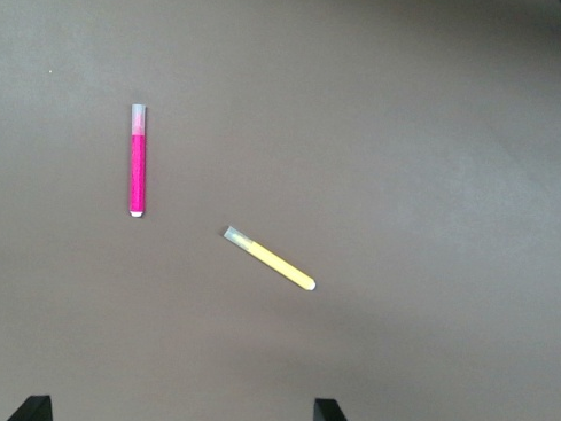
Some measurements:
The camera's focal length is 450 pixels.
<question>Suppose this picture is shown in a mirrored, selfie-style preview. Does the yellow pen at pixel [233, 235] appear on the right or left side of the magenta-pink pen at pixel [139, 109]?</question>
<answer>Left</answer>
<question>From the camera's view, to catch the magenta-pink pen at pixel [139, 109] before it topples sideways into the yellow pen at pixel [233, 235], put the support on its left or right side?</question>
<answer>Right</answer>
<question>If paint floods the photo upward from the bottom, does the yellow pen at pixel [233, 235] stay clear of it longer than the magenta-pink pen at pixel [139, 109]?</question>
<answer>No</answer>
